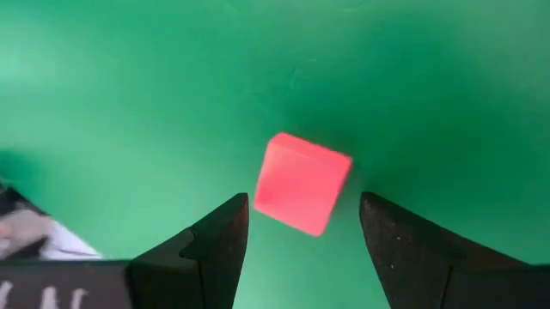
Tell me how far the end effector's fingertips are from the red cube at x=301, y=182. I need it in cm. 1.1
